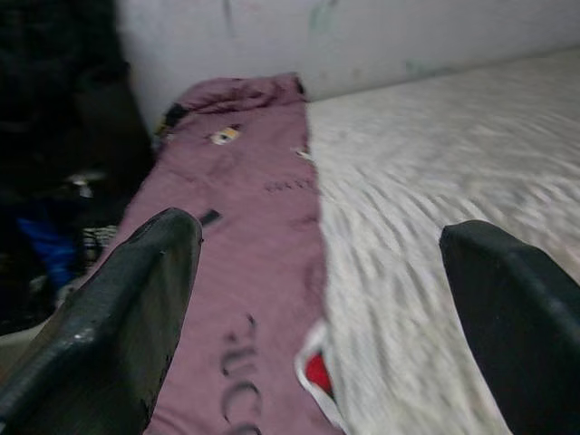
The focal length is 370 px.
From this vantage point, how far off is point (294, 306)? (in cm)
46.3 centimetres
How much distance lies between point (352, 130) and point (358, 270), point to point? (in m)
0.576 metres
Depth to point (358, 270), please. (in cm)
53.7 centimetres
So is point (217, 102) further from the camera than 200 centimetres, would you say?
Nope
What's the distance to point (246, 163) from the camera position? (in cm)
89.3 centimetres
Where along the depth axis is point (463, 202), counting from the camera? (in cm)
62.6 centimetres
